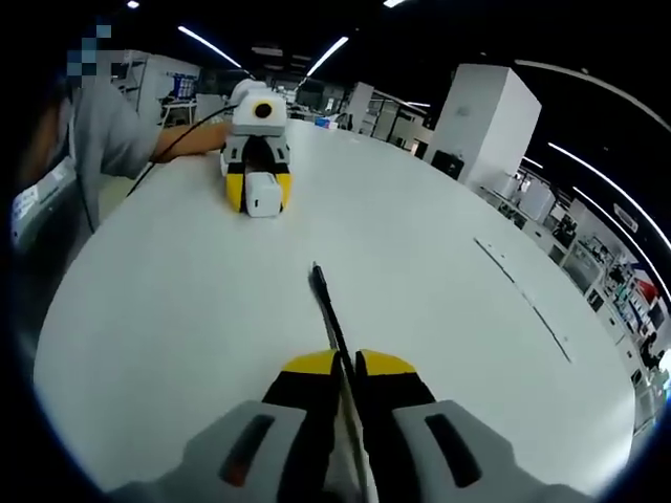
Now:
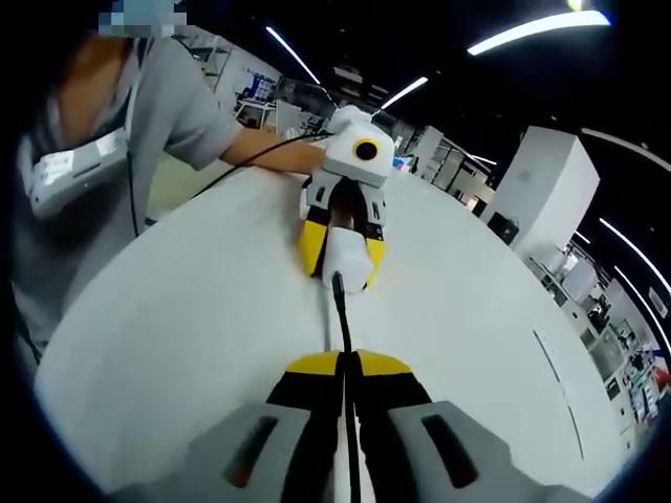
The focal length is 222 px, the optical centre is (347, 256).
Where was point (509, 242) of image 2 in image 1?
[456, 176]
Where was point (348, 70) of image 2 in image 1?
[266, 47]
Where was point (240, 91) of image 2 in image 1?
[163, 96]
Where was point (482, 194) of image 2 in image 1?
[422, 136]
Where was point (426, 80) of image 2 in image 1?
[346, 39]
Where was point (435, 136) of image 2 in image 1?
[366, 91]
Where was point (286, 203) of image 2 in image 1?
[213, 174]
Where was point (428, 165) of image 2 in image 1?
[364, 119]
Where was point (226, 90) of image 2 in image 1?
[149, 99]
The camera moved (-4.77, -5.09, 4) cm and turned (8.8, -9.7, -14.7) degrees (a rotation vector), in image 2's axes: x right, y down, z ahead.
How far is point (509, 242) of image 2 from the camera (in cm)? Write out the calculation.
Same point in image 1: (456, 176)
Lens distortion: too large to triangulate
Estimated depth ~ 233.7 cm
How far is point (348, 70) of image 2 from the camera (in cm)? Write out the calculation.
Same point in image 1: (266, 47)
Lens distortion: too large to triangulate
Estimated depth ~ 409.4 cm
